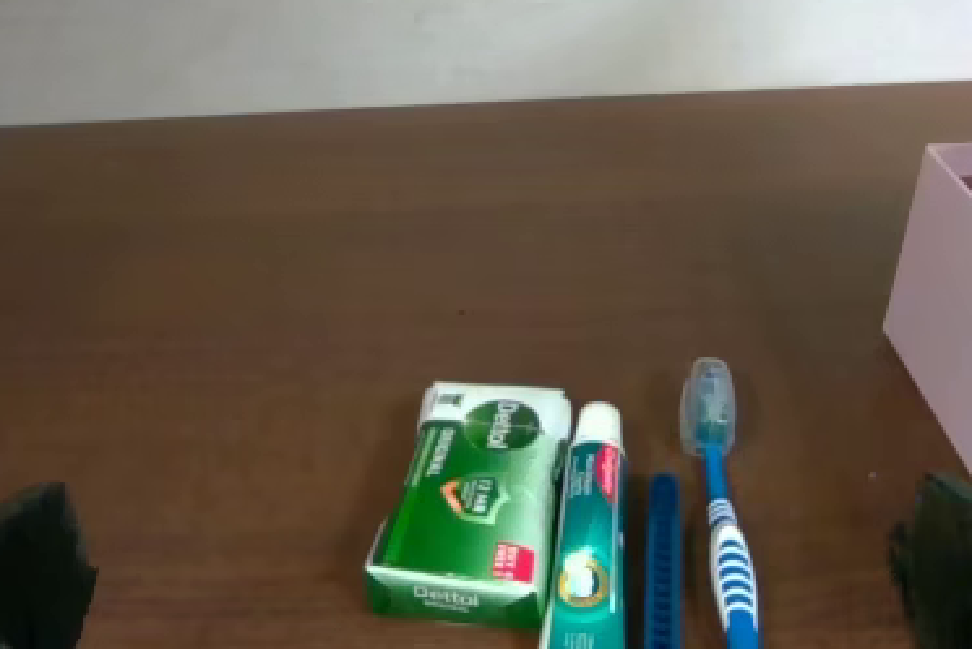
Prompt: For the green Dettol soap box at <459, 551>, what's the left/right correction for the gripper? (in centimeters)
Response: 1.2 to the left

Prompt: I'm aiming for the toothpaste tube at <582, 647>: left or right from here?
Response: right

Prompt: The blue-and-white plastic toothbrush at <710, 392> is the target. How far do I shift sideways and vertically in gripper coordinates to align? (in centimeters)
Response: 8.1 to the right, 12.9 down

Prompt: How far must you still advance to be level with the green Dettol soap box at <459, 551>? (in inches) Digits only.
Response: 4.8

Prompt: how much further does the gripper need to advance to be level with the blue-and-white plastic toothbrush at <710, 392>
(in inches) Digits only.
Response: 7.6

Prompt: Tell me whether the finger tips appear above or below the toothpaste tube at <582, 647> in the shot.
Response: above

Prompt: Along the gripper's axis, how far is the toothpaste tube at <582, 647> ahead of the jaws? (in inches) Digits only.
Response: 3.8

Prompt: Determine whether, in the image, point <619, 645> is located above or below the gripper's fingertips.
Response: below

